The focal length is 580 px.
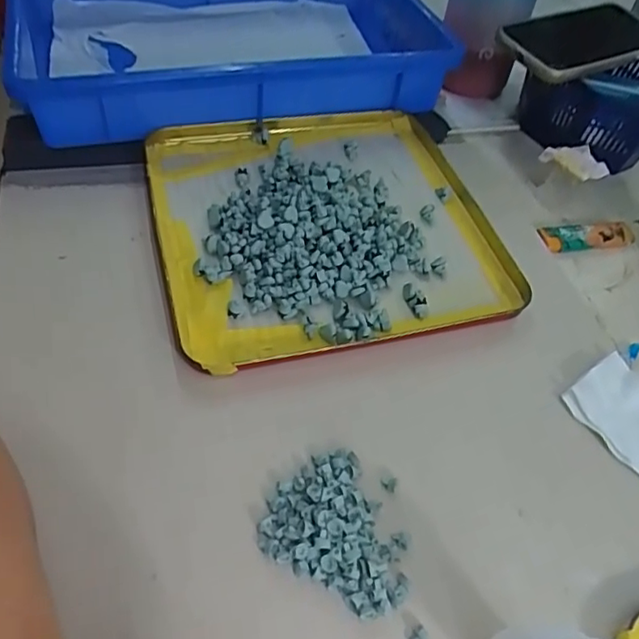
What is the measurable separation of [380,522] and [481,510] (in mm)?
59

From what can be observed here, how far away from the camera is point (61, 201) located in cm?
45.1

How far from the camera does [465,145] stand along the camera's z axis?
1.803 ft

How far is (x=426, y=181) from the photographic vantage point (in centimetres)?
47.4

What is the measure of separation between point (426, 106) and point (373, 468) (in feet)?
1.21

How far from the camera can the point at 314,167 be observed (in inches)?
18.37

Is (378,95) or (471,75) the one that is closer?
(378,95)

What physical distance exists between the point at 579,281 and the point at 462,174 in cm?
13.7

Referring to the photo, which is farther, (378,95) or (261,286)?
(378,95)

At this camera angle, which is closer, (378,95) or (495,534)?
(495,534)

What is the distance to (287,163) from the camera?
476mm

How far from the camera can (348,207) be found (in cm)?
43.0

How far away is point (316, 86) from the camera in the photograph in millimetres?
492

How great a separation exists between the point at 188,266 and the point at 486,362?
0.21m

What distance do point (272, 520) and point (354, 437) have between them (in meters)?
0.07

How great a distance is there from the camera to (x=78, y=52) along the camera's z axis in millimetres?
580

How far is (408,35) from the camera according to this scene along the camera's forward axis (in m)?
0.57

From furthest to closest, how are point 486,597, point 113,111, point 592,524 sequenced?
point 113,111 > point 592,524 > point 486,597

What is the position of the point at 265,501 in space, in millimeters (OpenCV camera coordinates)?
(-28, 95, 305)

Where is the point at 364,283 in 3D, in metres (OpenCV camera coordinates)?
(0.030, -0.024, 0.397)

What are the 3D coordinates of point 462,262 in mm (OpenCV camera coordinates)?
(104, -41, 424)

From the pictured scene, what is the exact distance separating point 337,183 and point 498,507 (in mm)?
265

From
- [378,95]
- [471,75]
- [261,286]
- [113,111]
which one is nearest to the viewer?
[261,286]
